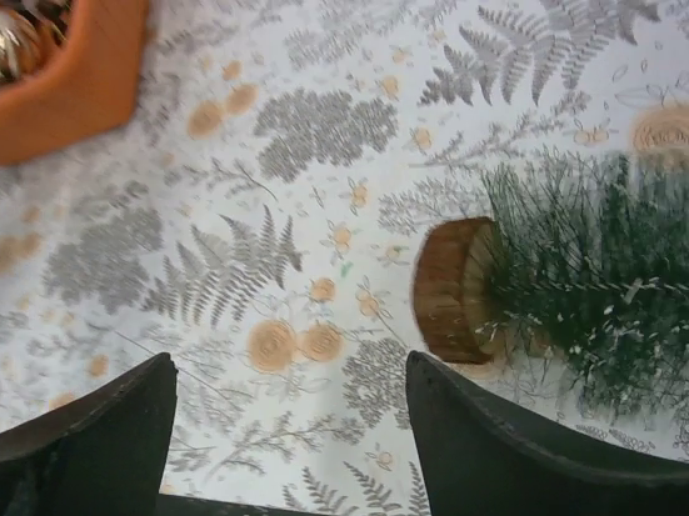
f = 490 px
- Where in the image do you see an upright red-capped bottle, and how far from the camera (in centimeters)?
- I can't answer that: there isn't an upright red-capped bottle in the photo.
